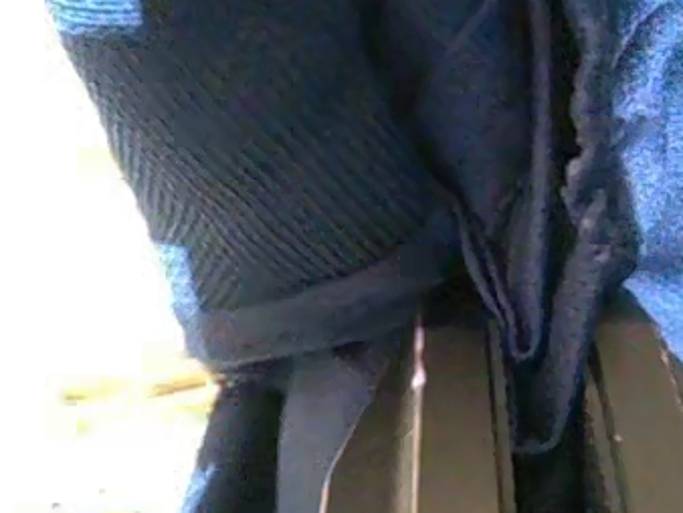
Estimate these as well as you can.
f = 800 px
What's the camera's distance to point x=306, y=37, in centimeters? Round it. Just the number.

8

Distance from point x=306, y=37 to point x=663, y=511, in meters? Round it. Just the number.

0.05

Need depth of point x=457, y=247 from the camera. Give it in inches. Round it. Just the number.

4

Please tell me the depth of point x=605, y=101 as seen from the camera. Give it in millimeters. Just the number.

81

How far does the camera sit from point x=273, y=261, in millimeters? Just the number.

89

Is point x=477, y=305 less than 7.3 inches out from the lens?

yes

